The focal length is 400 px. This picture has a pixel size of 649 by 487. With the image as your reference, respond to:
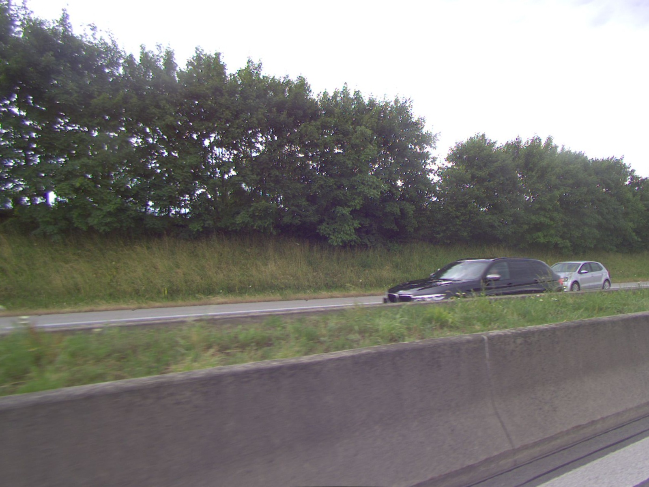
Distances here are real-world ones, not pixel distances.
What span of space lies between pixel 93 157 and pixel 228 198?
293 inches

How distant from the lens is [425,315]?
3881 mm

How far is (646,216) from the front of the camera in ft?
135

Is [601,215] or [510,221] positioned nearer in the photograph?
[510,221]

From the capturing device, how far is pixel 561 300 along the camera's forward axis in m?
5.27

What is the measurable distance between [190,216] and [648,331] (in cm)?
1999

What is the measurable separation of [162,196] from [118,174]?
4.48 metres

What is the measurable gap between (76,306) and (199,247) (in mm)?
8630

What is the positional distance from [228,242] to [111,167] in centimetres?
665

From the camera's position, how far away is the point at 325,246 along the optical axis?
949 inches

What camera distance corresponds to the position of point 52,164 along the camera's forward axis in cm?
1743

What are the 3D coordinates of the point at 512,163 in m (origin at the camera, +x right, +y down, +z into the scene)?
(15.80, -6.44, 32.79)

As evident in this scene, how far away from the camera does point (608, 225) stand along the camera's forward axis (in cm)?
4071

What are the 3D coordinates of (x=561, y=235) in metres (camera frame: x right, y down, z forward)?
(21.61, -0.69, 35.37)

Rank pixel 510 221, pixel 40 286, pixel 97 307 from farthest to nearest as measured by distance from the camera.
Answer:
pixel 510 221
pixel 40 286
pixel 97 307

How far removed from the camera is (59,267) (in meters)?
16.8

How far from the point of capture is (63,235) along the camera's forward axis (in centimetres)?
1921

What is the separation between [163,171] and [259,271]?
7295 mm

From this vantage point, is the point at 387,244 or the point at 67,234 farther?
the point at 387,244

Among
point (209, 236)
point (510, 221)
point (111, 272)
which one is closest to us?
point (111, 272)

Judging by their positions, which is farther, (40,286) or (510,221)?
(510,221)

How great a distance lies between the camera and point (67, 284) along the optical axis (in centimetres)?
1611

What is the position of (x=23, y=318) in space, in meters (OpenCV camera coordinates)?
(-7.83, 1.88, 10.78)
